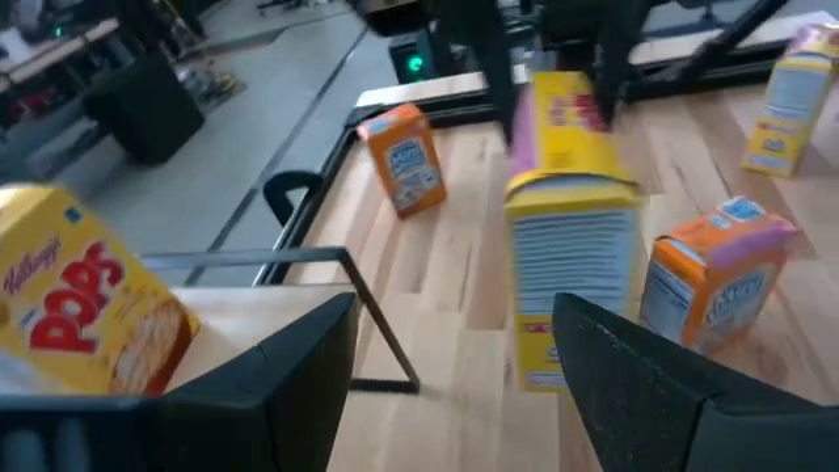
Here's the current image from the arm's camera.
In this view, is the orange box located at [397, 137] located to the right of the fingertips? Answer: no
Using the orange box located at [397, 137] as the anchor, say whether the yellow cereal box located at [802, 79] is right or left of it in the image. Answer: right
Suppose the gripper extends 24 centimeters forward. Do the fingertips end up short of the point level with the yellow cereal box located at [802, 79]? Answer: yes
